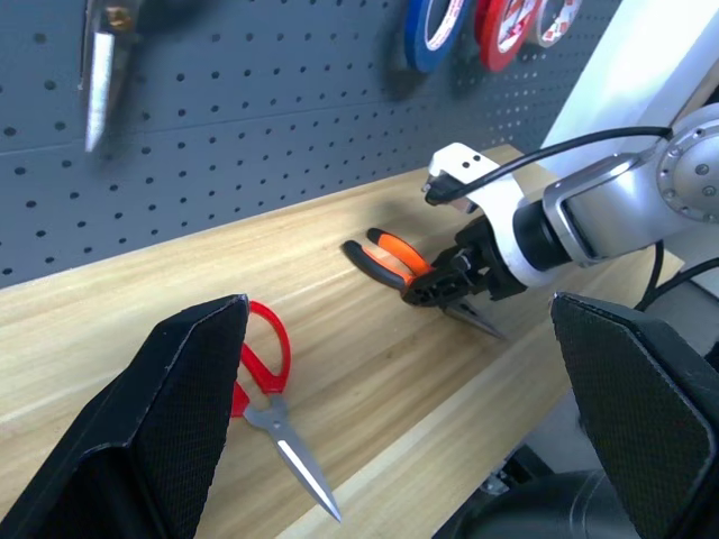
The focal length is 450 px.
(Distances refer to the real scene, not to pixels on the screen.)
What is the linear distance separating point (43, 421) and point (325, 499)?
6.75 inches

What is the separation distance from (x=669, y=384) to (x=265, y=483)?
0.813 ft

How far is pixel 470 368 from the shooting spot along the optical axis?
0.362m

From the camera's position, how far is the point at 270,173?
0.396 metres

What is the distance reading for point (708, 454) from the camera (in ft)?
0.191

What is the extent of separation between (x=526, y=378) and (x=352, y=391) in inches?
5.97

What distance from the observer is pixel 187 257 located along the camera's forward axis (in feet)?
1.207

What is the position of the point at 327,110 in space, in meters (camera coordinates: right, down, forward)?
(-0.026, -0.141, 0.385)

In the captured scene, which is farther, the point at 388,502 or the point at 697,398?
the point at 388,502

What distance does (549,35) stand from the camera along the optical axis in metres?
0.513

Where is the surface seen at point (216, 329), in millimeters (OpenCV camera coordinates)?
(-27, 11, 85)

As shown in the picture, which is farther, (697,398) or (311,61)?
(311,61)

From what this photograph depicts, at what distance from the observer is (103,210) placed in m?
0.313

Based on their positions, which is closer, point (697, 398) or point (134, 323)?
point (697, 398)

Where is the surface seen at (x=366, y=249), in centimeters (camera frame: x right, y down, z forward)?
(0.9, -2.1, 42.1)

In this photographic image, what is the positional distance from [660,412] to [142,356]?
3.22 inches

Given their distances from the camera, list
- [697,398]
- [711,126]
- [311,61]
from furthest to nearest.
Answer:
[311,61] → [711,126] → [697,398]

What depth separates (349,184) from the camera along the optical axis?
0.488 m

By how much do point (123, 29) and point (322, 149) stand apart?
0.692ft

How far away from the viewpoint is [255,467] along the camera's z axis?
268mm

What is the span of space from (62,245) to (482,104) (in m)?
0.476

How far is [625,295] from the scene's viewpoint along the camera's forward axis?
47.5 cm

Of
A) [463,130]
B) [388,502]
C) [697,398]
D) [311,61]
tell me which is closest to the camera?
[697,398]
